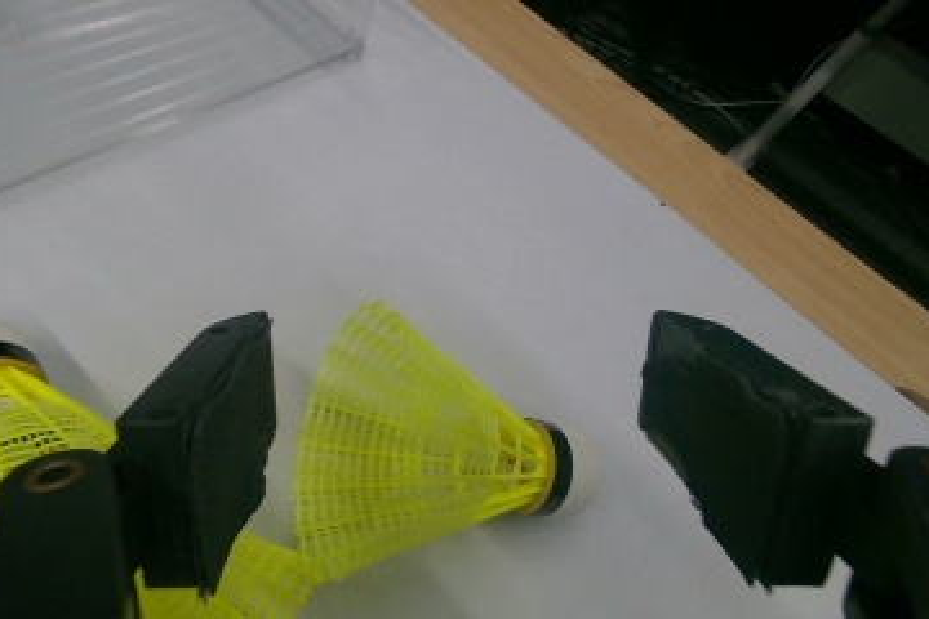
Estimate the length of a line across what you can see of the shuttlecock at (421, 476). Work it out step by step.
Actual size ~ 5.5 cm
Endpoints: (359, 568), (482, 387)
Apparent size = sqrt((482 - 359)**2 + (568 - 387)**2) = 219 px
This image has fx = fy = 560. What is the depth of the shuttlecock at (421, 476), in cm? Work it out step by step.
Distance from the camera = focal length * actual size / apparent size = 560 * 5.5 / 219 = 14.1 cm
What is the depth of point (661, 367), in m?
0.091
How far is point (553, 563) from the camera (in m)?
0.160
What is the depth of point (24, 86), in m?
0.202
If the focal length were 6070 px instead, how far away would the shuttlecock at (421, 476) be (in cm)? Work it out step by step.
Distance from the camera = focal length * actual size / apparent size = 6070 * 5.5 / 219 = 152.4 cm
